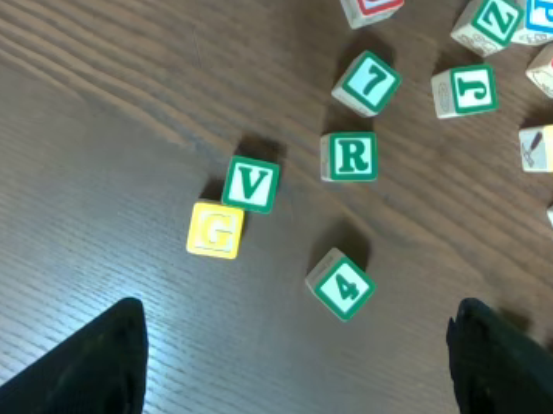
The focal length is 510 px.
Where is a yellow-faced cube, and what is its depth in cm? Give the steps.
Location: (214, 231)
Edges: (210, 257), (220, 205)
Size in the image = √((220 − 210)² + (257 − 205)²) = 53 px
Real size ≈ 3.1 cm
Depth = focal length × real size / size in the image = 510 × 3.1 / 53 = 29.8 cm
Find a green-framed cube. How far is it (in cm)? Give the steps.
Location: (254, 174)
Edges: (226, 179), (276, 190)
Size in the image = √((276 − 226)² + (190 − 179)²) = 51 px
Real size ≈ 3.1 cm
Depth = focal length × real size / size in the image = 510 × 3.1 / 51 = 31.0 cm
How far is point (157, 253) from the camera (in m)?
0.325
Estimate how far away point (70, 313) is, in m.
0.317
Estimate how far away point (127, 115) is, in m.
0.325
